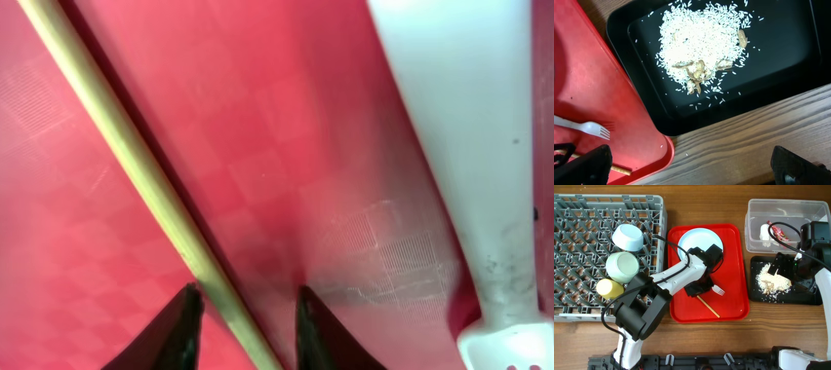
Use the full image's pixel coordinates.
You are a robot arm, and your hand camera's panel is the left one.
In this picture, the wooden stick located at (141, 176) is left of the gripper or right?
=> Left
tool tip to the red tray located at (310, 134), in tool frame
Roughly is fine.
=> 1 cm right, 5 cm up, 0 cm back
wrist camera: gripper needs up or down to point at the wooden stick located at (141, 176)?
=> Up
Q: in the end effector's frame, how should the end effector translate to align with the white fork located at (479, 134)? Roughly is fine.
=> 5 cm right, 5 cm up
